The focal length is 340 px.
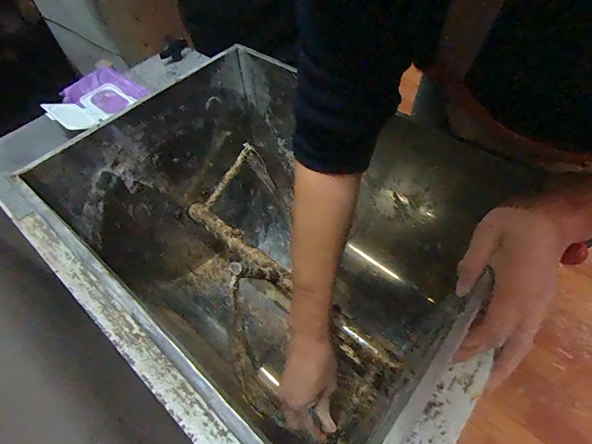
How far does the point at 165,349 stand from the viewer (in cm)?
26.8

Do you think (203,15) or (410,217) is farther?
(203,15)

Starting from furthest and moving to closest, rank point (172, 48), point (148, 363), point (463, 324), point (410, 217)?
point (172, 48), point (410, 217), point (148, 363), point (463, 324)

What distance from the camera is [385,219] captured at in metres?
0.580

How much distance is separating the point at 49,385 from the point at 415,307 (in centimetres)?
72.5

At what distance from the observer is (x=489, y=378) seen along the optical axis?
30.6 centimetres

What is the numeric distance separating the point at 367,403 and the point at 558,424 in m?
0.894

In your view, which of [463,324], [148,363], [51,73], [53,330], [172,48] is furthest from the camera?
[51,73]

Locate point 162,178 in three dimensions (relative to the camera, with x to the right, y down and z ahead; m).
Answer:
(-0.222, -0.073, 0.554)

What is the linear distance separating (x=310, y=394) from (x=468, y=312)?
0.742 feet

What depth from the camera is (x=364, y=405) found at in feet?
1.619

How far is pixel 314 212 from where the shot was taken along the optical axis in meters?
0.401

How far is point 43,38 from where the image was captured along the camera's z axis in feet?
2.739

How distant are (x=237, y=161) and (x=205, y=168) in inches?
2.44

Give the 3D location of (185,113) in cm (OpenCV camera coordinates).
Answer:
(-17.4, -17.0, 52.3)

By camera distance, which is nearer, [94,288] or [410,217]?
[94,288]

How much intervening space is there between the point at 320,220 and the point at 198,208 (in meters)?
0.323

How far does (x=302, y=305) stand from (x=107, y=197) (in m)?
0.324

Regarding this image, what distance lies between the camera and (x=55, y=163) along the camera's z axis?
0.405m

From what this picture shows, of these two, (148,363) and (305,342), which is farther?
(305,342)

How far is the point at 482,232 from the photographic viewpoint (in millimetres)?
310

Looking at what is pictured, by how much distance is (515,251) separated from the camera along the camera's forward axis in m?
0.290

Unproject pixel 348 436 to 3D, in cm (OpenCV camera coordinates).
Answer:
(7.4, 30.3, 47.9)
